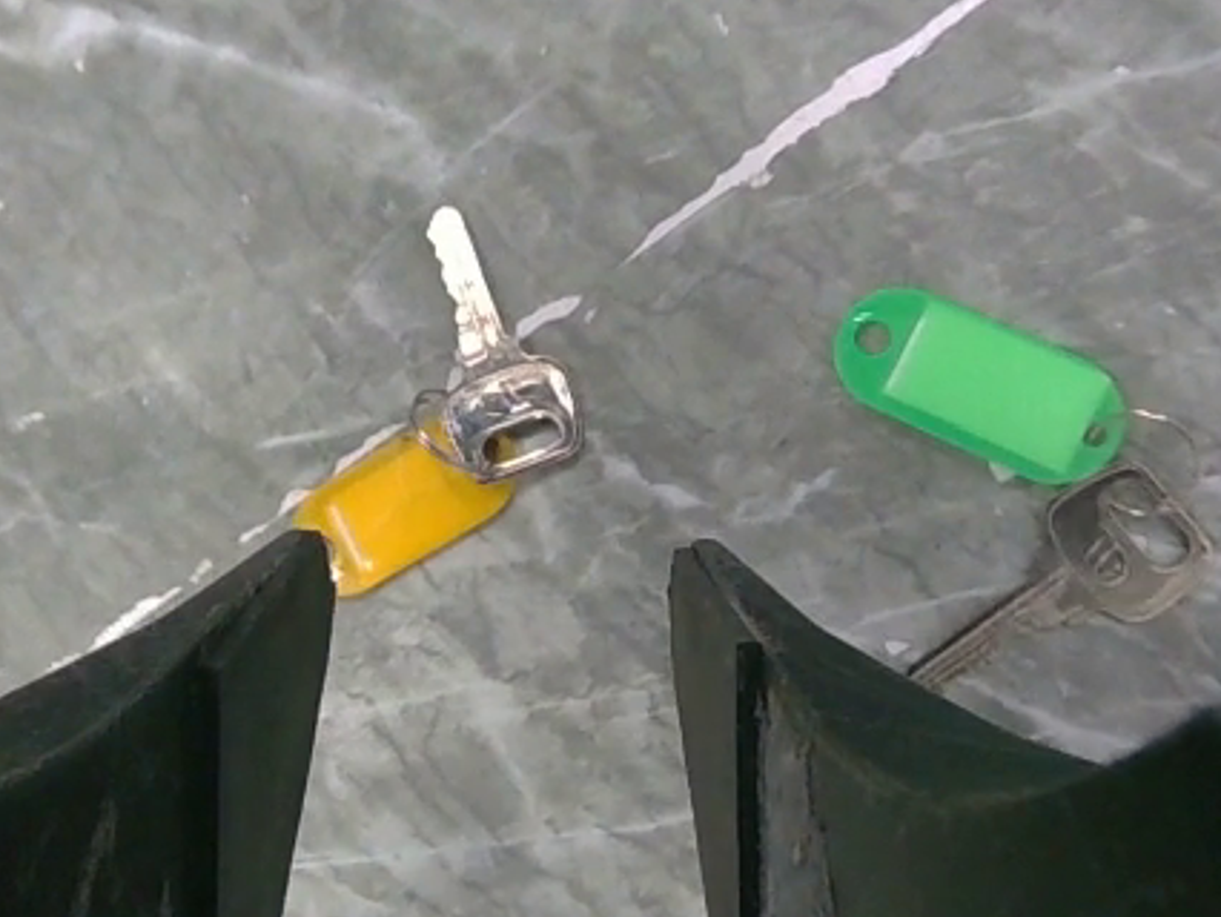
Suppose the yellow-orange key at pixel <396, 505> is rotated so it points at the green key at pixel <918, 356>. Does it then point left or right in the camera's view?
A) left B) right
B
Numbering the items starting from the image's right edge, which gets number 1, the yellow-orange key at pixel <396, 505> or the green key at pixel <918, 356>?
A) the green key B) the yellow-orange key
A
